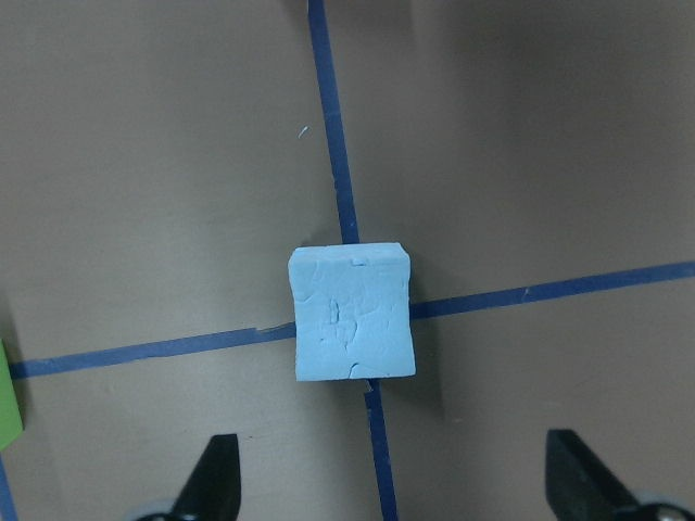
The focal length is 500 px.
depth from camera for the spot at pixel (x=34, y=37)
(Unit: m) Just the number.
0.273
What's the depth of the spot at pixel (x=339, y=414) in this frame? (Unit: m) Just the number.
0.311
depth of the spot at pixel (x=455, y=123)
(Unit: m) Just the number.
0.285
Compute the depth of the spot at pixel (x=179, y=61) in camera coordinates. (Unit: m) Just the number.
0.277
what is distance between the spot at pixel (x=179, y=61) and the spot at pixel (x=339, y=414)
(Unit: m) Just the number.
0.225
